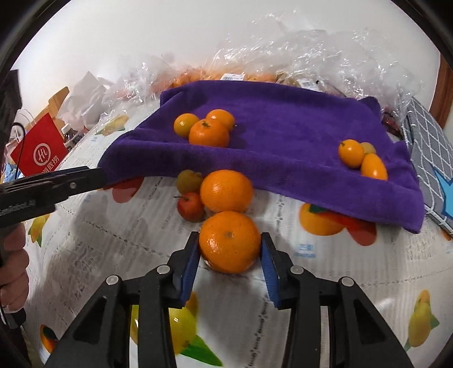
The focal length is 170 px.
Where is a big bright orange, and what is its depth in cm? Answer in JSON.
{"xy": [230, 238], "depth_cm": 10.1}
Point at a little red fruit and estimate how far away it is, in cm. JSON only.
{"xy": [191, 207], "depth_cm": 13.3}
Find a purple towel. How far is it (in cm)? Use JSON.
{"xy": [288, 133], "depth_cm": 20.7}
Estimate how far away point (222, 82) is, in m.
0.27
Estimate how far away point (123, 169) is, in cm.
17.2
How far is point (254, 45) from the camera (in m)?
0.29
